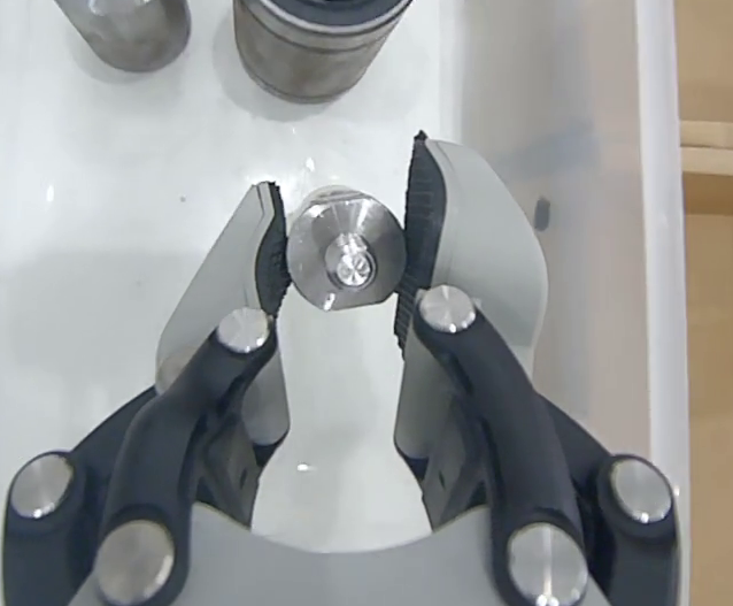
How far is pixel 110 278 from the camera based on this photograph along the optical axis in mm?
191

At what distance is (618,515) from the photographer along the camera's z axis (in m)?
0.07

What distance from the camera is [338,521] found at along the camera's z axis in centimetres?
21.4

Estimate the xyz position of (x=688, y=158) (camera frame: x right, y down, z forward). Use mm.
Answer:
(94, -41, 153)

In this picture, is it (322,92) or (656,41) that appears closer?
(656,41)

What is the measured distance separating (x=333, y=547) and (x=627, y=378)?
13.1 cm

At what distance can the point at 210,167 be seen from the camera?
0.633 feet

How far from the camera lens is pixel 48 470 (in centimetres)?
7.7

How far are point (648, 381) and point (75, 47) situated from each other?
205mm

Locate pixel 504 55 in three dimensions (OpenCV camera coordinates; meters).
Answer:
(0.048, -0.085, 0.180)

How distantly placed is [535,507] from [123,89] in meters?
0.19

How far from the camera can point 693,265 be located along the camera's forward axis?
0.23 meters

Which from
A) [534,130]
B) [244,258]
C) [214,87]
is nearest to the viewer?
[244,258]

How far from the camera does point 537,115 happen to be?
16.2 centimetres

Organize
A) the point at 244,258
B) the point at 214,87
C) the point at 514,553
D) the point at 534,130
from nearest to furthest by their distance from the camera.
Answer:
the point at 514,553
the point at 244,258
the point at 534,130
the point at 214,87

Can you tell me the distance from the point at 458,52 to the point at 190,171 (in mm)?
114

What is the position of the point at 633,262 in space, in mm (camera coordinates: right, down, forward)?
(60, -8, 124)

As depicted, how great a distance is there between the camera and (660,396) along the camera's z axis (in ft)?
0.40

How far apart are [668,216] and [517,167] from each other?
6.4 cm

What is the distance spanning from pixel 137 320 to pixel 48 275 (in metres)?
0.03

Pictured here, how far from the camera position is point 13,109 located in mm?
178

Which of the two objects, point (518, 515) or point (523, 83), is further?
point (523, 83)
